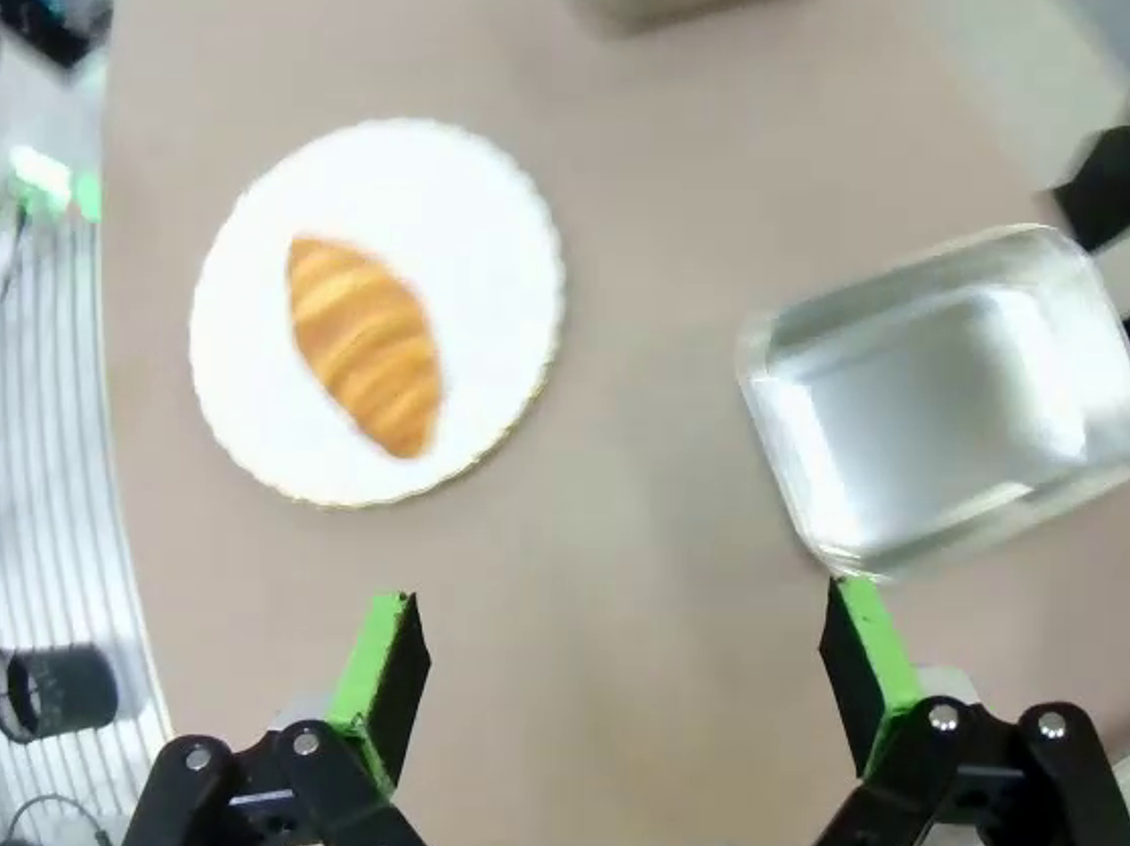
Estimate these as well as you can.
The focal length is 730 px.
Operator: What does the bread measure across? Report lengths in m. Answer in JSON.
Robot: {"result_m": 0.067}
